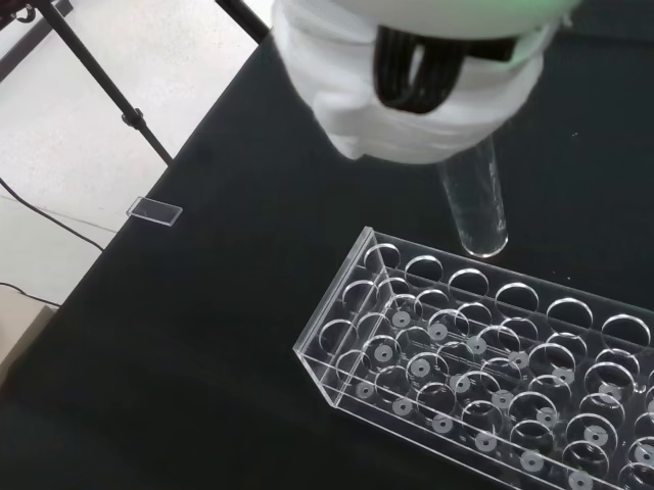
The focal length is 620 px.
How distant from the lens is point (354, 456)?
1.122 ft

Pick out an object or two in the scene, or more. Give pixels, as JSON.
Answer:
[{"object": "test tube", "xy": [475, 205]}]

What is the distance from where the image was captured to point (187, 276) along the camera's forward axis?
0.448m

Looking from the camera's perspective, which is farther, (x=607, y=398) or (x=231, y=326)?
(x=231, y=326)

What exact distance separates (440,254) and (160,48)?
5.988 ft

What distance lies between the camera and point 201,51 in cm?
191.9

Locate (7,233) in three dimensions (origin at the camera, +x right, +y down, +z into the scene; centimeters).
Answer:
(-88.8, -3.5, 173.6)

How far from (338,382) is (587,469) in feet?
0.433

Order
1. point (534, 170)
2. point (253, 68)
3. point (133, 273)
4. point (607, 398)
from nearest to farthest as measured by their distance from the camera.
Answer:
point (607, 398), point (534, 170), point (133, 273), point (253, 68)

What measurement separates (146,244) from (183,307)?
0.242 ft

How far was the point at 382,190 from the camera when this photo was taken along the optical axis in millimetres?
447

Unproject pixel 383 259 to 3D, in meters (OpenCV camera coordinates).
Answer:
(0.033, 0.009, 0.377)

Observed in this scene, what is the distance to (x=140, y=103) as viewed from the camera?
6.058 ft

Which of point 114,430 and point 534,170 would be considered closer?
point 114,430

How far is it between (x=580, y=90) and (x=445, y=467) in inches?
11.29

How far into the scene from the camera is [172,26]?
2.046 meters

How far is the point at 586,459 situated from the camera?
0.308 m

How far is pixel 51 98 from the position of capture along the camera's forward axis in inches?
80.70
